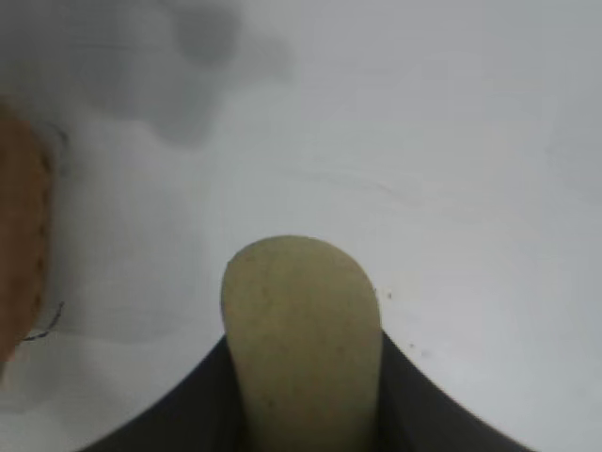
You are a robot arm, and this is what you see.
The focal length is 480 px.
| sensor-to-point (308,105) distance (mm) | 294 |
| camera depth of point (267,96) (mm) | 294 |
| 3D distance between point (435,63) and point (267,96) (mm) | 103 |
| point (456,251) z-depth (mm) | 299 |
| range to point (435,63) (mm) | 292 |
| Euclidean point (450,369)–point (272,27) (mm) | 237 |
